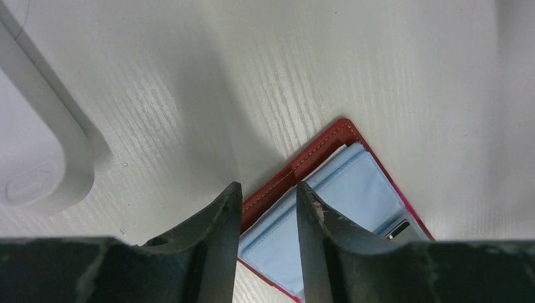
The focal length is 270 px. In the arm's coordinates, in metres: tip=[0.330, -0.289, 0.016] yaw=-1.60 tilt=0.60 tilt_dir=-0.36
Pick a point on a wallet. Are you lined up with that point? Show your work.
Wallet: at (337, 164)
Going straight down, the gripper lands at: (266, 182)
Error right in the image ~ 0.041 m
Error up in the image ~ 0.009 m
Image right, in the arm's axes = (cos(yaw), sin(yaw)) = (cos(-1.60), sin(-1.60)) = (-0.029, -1.000)
Image up, in the arm's axes = (-sin(yaw), cos(yaw)) = (1.000, -0.029)
Move = error right * image right + error up * image up = 0.041 * (-0.029, -1.000) + 0.009 * (1.000, -0.029) = (0.008, -0.041) m
New position = tip + move = (0.330, -0.289) + (0.008, -0.041) = (0.338, -0.330) m
Length of the move = sqrt(0.008**2 + (-0.041)**2) = 0.042 m
Lined up (within 0.02 m)? 0.042 >= 0.02, so no
